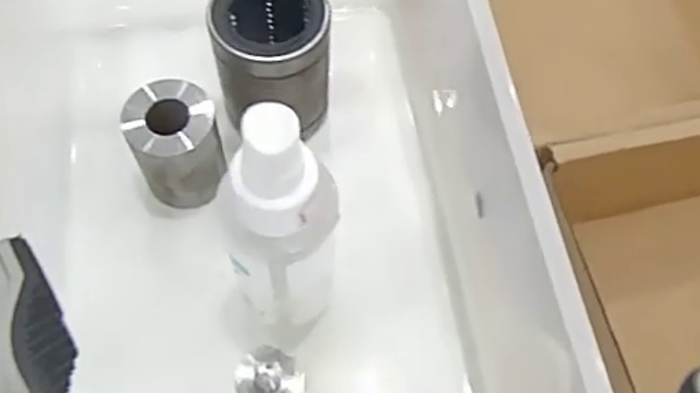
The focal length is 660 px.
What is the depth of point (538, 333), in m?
0.222
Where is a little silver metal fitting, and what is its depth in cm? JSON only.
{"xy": [271, 379], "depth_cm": 22.7}
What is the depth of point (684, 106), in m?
0.278
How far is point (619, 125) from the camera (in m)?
0.270
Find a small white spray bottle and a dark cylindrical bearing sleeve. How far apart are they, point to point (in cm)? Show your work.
Small white spray bottle: at (277, 227), depth ≈ 20.7 cm
Dark cylindrical bearing sleeve: at (271, 46), depth ≈ 26.6 cm
Offset across the image ≈ 7.1 cm
Depth offset = 26.6 - 20.7 = 5.9 cm
Total distance = √(offset across the image² + depth offset²) = √(7.1² + 5.9²) = 9.2 cm
